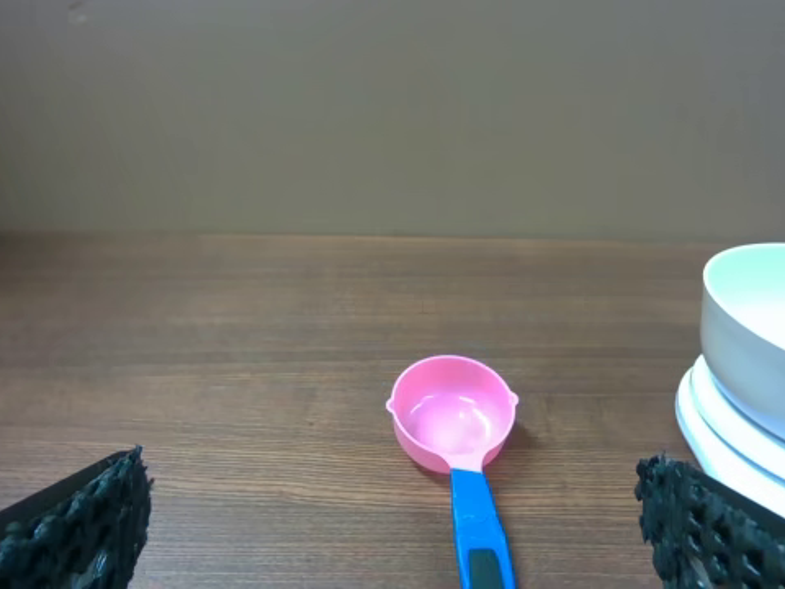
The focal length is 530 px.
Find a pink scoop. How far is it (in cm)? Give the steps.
Pixel: (452, 401)
Endpoints: (394, 385), (504, 440)
Apparent size = sqrt((504 - 394)^2 + (440 - 385)^2) = 123 px
True size: about 7.5 cm
Distance from the camera = focal length * true size / apparent size = 530 * 7.5 / 123 = 32.3 cm
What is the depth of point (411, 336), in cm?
44.3
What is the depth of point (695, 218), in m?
0.60
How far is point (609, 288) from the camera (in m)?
0.51
